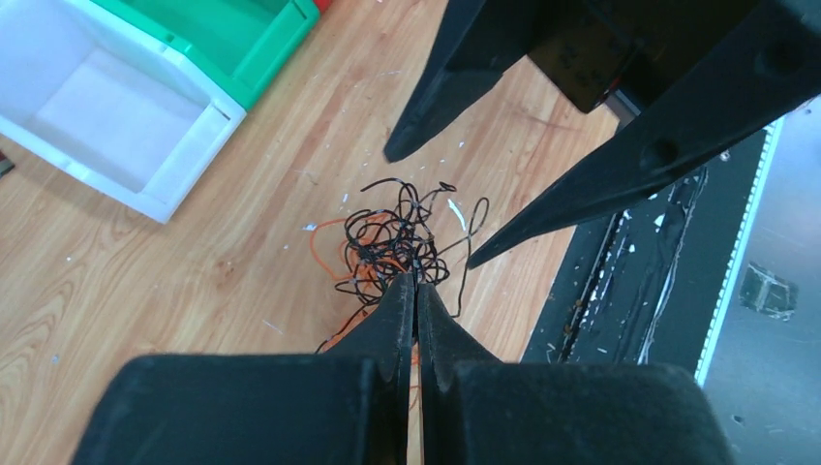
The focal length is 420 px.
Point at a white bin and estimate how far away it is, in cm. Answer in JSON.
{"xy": [112, 107], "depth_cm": 38.6}
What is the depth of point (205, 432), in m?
0.031
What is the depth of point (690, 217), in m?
0.419
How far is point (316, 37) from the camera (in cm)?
42.2
